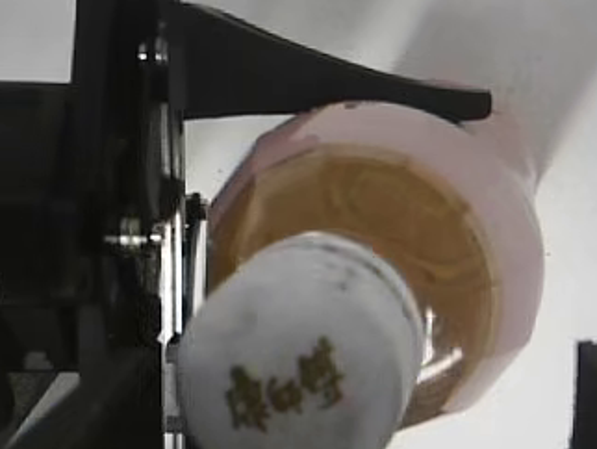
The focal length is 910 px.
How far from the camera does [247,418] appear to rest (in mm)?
112

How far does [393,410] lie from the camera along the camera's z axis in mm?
110

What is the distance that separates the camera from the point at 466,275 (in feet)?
0.476

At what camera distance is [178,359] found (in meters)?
0.115

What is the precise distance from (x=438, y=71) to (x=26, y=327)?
179mm

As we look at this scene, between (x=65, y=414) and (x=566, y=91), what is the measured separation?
24.6cm

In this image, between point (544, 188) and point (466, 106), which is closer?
point (466, 106)

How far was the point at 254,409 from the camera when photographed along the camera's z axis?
11.1 centimetres

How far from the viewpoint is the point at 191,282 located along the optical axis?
0.231 meters

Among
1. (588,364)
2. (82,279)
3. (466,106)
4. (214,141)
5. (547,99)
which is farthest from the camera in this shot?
(214,141)

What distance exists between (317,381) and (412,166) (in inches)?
2.03

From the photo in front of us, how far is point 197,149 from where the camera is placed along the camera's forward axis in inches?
13.51

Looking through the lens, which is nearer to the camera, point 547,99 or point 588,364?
point 588,364

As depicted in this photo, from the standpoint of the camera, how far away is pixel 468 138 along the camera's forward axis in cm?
16.6

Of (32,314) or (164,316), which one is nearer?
(32,314)

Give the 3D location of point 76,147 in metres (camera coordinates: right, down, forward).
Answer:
(-0.044, -0.015, 0.187)

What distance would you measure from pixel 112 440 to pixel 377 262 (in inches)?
1.60

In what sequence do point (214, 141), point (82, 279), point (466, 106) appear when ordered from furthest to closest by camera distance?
point (214, 141), point (466, 106), point (82, 279)

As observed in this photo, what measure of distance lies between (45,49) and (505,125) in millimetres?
173

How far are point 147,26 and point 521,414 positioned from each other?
20.9cm

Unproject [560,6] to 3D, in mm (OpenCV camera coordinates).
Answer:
(89, -74, 302)

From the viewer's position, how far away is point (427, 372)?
14.4 cm

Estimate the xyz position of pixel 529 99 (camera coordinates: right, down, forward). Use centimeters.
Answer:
(8.0, -4.3, 31.0)
